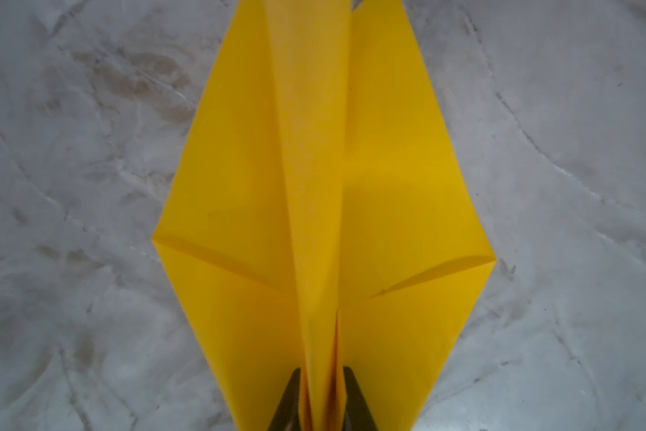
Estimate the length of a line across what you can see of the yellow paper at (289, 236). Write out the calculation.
True size ≈ 11.5 cm
Opposite edges: (171, 280), (460, 174)
Size in pixels = √((460 − 171)² + (280 − 174)²) = 308 px
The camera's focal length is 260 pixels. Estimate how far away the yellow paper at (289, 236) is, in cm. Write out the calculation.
Depth = focal length × true size / size in pixels = 260 × 11.5 / 308 = 9.7 cm
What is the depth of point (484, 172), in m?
0.098
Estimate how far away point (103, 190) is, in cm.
10.3
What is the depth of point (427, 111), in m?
0.094
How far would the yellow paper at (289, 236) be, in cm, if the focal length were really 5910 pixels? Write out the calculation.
Depth = focal length × true size / size in pixels = 5910 × 11.5 / 308 = 220.7 cm
